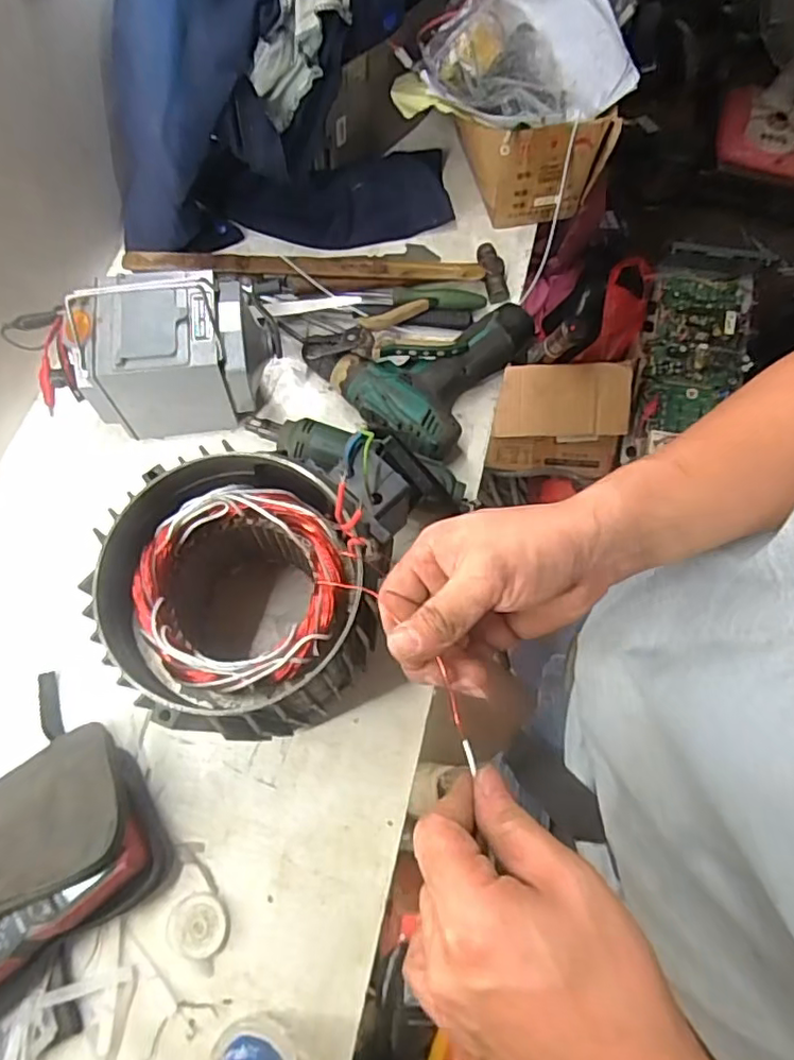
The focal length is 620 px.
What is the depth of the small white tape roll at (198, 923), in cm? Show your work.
Edges: (199, 893), (199, 963)
Physical size: about 5.4 cm
Apparent size = 963 - 893 = 70 px
Distance = focal length * physical size / apparent size = 620 * 5.4 / 70 = 47.8 cm
